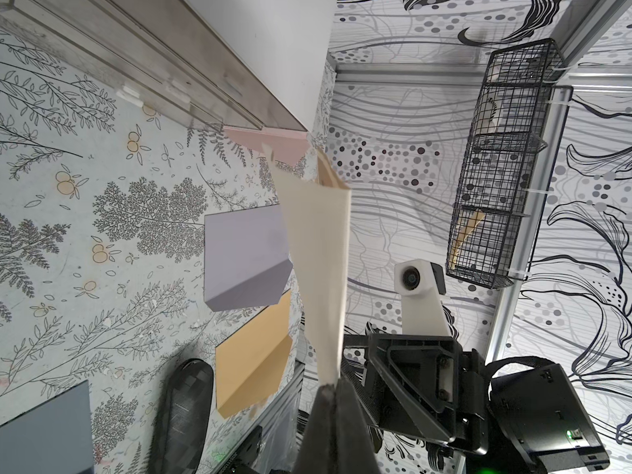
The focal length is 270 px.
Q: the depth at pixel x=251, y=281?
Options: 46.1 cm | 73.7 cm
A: 46.1 cm
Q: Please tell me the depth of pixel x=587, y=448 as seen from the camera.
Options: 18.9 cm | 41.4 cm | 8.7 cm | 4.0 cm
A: 18.9 cm
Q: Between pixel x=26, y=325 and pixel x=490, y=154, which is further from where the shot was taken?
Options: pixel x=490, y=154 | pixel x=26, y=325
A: pixel x=490, y=154
